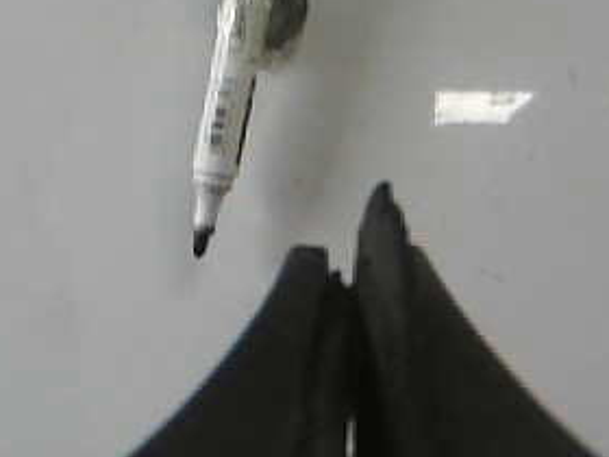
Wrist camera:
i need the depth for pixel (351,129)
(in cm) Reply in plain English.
Relative to the camera, pixel (351,129) sits at a depth of 35.7 cm.

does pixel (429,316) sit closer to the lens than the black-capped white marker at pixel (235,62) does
Yes

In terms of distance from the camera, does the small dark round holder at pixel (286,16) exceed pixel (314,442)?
Yes

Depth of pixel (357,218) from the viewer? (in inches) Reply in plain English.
The depth of pixel (357,218) is 14.0 in.

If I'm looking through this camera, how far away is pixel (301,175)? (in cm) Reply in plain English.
Seen from the camera, pixel (301,175) lies at a depth of 35.8 cm.

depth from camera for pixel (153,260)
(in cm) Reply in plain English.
From where the picture was taken, pixel (153,260) is about 36.1 cm away.

